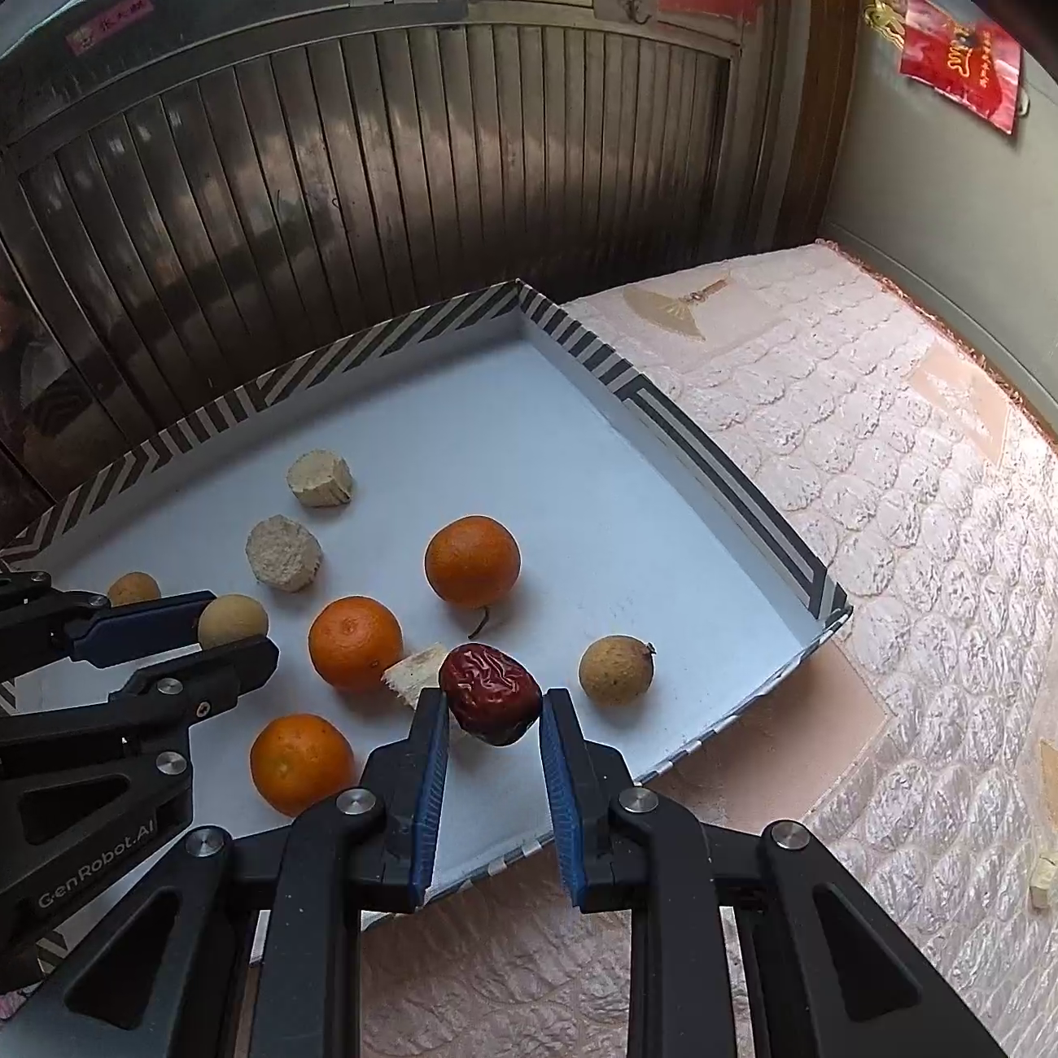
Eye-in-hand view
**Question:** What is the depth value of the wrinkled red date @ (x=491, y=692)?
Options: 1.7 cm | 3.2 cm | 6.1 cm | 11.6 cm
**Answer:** 11.6 cm

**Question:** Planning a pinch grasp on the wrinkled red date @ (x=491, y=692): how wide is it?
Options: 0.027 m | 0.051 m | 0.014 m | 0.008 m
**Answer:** 0.027 m

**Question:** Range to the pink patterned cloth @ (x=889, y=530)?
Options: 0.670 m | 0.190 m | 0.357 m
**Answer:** 0.190 m

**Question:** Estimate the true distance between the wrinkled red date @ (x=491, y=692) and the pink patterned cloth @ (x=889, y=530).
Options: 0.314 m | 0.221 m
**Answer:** 0.221 m

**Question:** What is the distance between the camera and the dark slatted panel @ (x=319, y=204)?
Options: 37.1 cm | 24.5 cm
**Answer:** 24.5 cm

